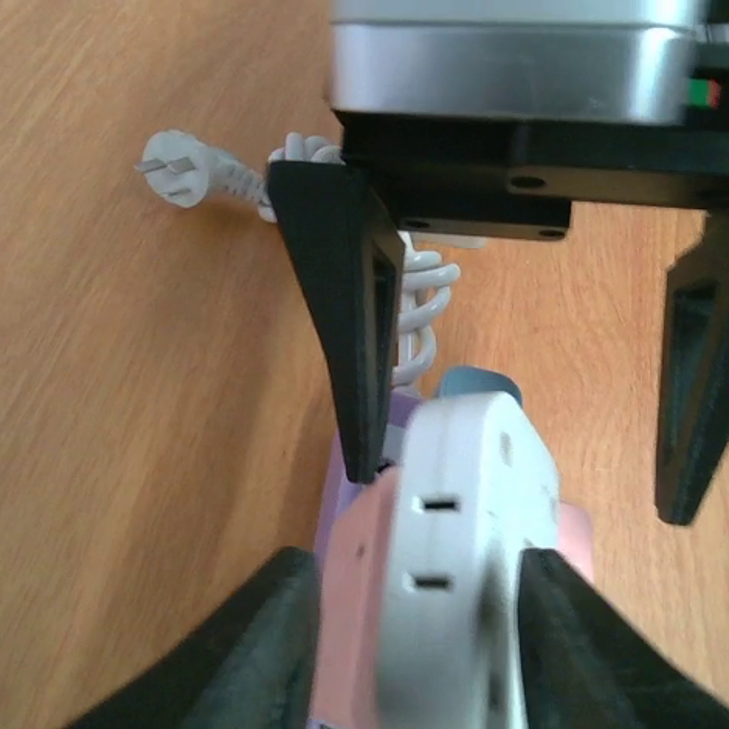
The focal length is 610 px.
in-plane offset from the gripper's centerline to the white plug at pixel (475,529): right by 9 millimeters, then up by 5 millimeters
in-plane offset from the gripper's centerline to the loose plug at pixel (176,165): left by 112 millimeters, then up by 35 millimeters
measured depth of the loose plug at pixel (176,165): 273 millimeters
